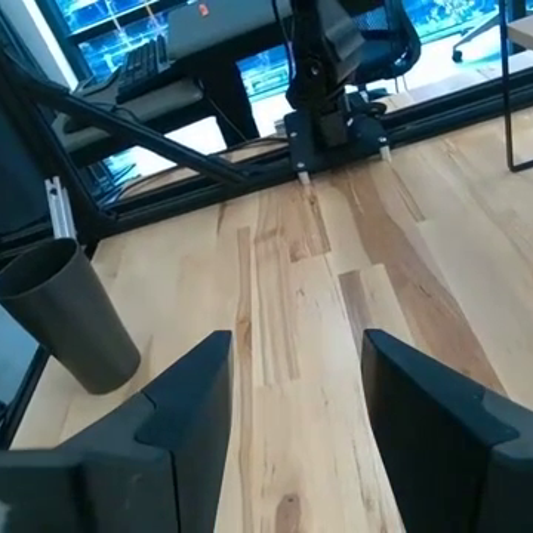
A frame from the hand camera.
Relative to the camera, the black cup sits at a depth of 14.4 inches.
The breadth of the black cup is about 2.6 inches.
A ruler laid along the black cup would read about 5.6 inches.
